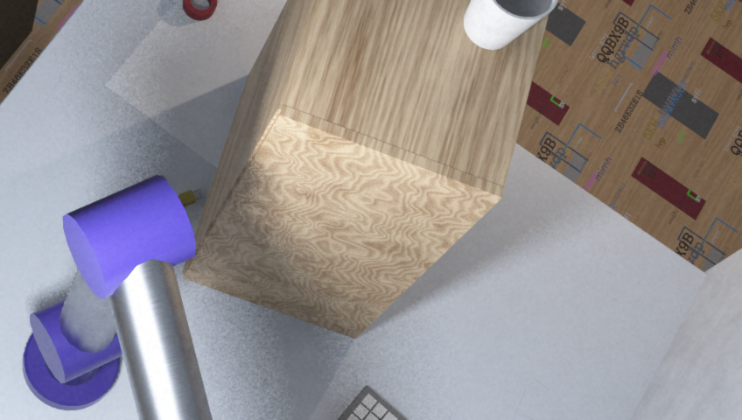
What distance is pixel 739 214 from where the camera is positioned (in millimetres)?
3464

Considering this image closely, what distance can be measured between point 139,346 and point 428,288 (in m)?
0.797

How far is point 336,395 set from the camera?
234.7cm

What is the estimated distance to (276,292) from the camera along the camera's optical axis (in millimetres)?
2292

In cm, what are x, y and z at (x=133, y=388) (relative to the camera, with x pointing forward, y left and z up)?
(172.2, 24.3, -18.2)

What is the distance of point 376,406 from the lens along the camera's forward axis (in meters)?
2.339

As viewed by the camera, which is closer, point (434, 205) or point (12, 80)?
point (434, 205)

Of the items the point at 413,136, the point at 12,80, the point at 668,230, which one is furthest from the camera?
the point at 668,230

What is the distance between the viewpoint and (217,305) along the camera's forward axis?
7.682ft

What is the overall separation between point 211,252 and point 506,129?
1.738 feet

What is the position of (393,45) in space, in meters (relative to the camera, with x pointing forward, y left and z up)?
(1.852, -0.025, 0.181)

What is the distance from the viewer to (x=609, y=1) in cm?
354.7

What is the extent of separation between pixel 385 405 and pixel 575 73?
1312mm

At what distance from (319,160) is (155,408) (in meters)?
0.343

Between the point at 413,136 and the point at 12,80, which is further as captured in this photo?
the point at 12,80

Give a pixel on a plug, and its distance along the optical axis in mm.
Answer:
(190, 197), 2368 mm

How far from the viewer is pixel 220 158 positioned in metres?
2.397

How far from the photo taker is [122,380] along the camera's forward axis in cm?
227.1
